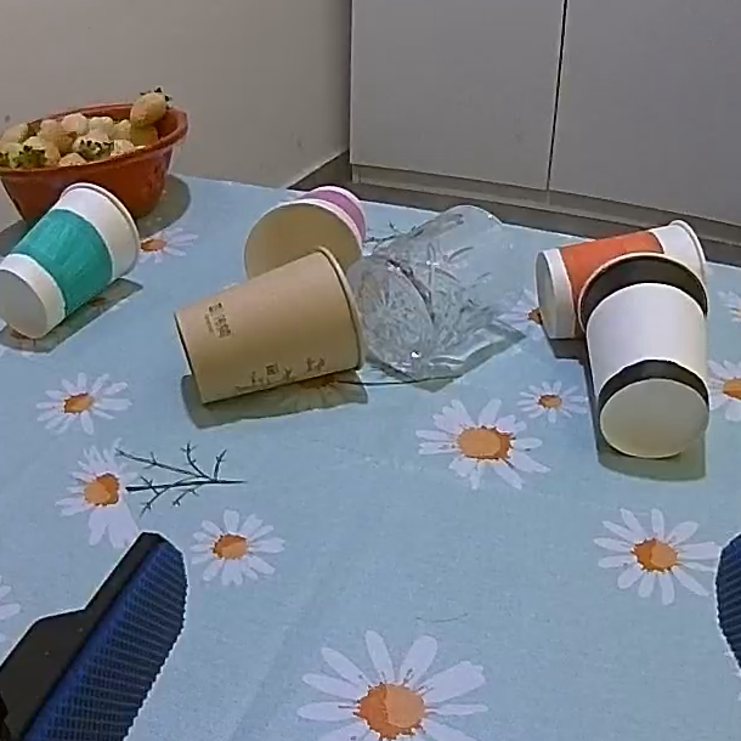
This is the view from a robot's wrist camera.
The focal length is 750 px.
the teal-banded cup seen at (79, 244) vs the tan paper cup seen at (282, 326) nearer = tan paper cup
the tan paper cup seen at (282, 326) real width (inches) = 2.2
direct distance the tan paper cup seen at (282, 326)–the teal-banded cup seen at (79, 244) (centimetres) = 17.3
